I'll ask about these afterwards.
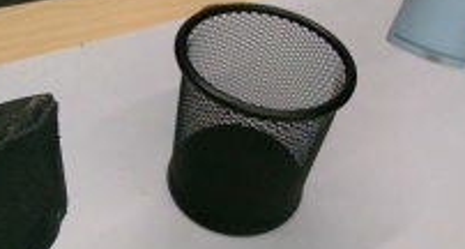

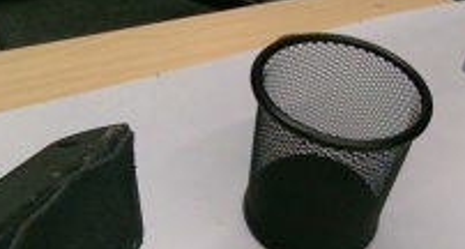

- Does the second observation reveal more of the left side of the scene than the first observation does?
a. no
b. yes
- b.
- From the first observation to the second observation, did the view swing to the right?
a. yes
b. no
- b.
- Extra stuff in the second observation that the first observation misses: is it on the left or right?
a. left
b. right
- a.
